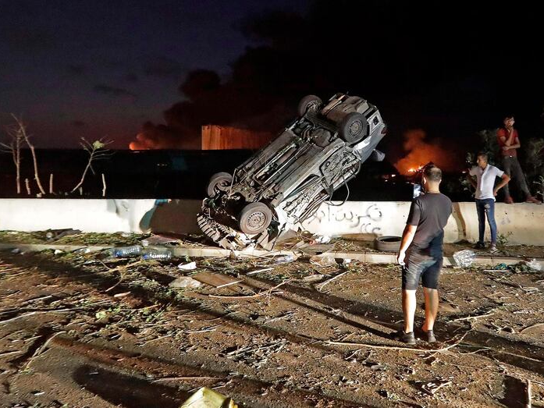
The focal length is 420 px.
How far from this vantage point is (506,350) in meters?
4.19

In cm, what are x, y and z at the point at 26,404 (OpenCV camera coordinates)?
(-189, 154, 318)

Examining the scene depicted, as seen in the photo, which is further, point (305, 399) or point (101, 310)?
point (101, 310)

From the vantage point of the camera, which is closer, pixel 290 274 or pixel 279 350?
pixel 279 350

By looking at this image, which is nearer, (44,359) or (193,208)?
(44,359)

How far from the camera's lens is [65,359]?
3893 millimetres

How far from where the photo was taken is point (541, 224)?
8.76 m

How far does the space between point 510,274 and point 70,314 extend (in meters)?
6.60

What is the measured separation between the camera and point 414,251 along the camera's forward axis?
421cm

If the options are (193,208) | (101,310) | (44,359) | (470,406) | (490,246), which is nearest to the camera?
(470,406)

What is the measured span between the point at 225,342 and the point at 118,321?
55.2 inches

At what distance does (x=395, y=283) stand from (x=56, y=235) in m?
7.07

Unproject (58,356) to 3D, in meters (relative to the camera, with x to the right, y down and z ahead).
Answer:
(-2.04, 1.45, 3.95)

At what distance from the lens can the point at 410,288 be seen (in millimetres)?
4217

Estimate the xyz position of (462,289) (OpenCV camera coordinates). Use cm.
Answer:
(275, 123, 615)

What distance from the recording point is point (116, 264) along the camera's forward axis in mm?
7317

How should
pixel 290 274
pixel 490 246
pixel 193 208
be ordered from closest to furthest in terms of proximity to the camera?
1. pixel 290 274
2. pixel 490 246
3. pixel 193 208

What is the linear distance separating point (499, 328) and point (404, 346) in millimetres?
1344

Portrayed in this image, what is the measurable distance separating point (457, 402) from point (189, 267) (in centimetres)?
474

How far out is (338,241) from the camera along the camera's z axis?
8.96 meters

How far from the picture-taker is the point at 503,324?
4873mm

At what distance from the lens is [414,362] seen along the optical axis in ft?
12.8

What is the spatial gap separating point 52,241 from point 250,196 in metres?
4.44
